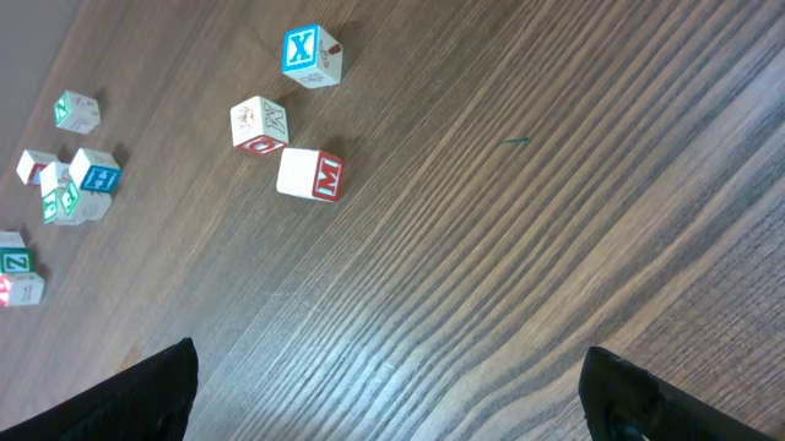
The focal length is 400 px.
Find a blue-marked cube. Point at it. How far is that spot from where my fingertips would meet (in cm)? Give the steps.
Where the fingertips would meet: pixel (387, 365), depth ~ 9.5 cm
Blue-marked cube: pixel (312, 61), depth ~ 26.0 cm
Forward = object depth - fingertip depth = 26.0 - 9.5 = 16.5 cm
Right of the fingertips ~ -5.0 cm
Down from the fingertips ~ -13.8 cm
Straight-line distance = sqrt(forward**2 + right**2 + down**2) = sqrt(16.5**2 + (-5.0)**2 + (-13.8)**2) = 22.1 cm
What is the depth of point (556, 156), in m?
0.215
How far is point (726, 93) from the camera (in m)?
0.183
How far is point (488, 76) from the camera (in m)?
0.236
